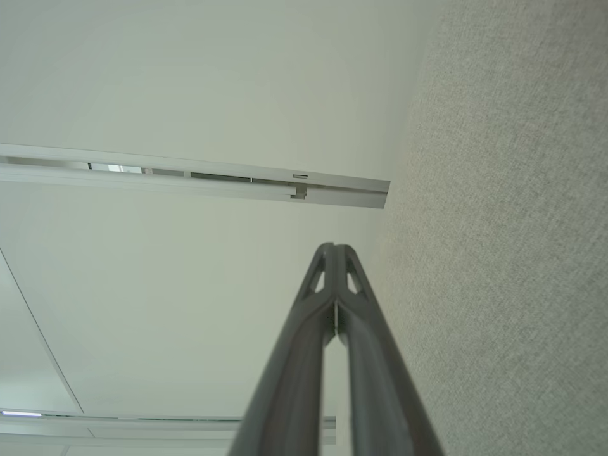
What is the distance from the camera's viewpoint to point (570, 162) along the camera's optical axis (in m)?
0.14

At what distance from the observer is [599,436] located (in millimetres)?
121

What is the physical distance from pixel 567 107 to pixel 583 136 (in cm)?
1.9

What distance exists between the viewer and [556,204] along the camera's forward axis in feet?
0.49

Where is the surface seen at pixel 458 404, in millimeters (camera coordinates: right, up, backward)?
(114, -131, -222)

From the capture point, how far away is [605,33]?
0.13 m

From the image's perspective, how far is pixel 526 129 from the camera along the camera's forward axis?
171 millimetres

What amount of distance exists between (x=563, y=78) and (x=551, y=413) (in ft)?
0.56

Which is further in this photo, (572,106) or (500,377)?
(500,377)

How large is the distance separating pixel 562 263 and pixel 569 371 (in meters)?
0.05

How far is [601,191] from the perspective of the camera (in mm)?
126

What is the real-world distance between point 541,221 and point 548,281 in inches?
1.24

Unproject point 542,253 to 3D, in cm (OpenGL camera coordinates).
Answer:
(12.6, -1.3, -15.5)

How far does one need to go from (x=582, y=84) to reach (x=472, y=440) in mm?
229

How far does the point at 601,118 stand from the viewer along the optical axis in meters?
0.13

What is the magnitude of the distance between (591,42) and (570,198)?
7.5 centimetres

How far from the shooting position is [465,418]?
213 mm

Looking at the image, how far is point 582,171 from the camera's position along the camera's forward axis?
13.5 cm

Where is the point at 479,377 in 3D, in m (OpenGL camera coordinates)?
(0.118, -0.100, -0.200)

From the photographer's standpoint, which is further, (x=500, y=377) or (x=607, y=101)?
(x=500, y=377)
